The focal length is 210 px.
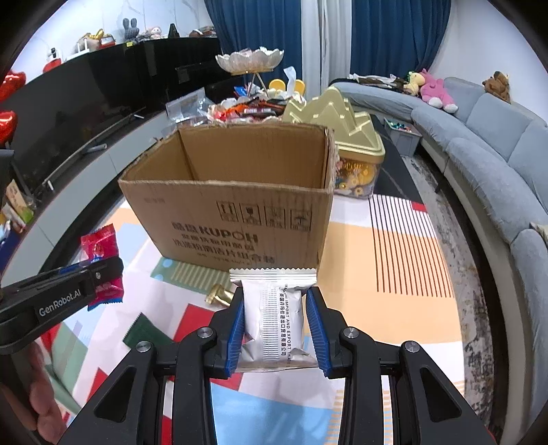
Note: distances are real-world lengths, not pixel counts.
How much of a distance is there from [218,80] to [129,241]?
84.02 inches

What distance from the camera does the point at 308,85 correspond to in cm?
201.4

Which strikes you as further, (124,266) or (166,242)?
(124,266)

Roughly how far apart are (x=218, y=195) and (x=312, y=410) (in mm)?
231

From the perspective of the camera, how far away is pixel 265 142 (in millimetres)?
277

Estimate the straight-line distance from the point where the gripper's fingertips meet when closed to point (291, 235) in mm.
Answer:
72

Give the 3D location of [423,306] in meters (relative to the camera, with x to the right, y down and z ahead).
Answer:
(0.201, 0.097, 0.228)

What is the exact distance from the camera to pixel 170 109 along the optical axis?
17.38 inches

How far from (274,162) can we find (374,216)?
0.20 m

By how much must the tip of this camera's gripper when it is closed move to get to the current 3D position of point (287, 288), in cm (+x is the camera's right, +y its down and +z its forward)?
(0.5, -0.7, -1.3)

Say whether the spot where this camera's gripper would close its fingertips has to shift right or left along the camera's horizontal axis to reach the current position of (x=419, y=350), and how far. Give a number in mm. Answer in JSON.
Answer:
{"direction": "right", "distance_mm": 55}

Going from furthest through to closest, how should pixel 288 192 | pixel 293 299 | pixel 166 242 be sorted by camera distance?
pixel 166 242, pixel 288 192, pixel 293 299

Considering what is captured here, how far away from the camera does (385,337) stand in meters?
0.21

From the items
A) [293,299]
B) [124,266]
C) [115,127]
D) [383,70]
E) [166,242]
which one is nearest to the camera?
[293,299]

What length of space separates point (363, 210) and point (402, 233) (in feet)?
0.27

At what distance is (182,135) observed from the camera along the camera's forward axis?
0.29 m

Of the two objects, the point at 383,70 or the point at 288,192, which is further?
the point at 383,70

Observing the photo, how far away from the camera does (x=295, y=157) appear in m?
0.28

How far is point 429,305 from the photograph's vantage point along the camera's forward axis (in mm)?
227

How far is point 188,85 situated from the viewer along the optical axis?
4.351 feet

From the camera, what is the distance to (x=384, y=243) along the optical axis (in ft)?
1.00

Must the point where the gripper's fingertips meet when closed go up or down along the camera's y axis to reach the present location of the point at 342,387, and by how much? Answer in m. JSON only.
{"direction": "down", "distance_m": 0.126}

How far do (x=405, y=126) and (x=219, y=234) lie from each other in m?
1.86

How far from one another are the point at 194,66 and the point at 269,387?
2.07 metres

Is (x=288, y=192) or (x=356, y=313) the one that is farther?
(x=356, y=313)

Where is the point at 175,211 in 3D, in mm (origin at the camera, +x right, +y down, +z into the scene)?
(-105, -26, 200)

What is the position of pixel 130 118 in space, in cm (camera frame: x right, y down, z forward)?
(-122.9, -98.4, 124.9)
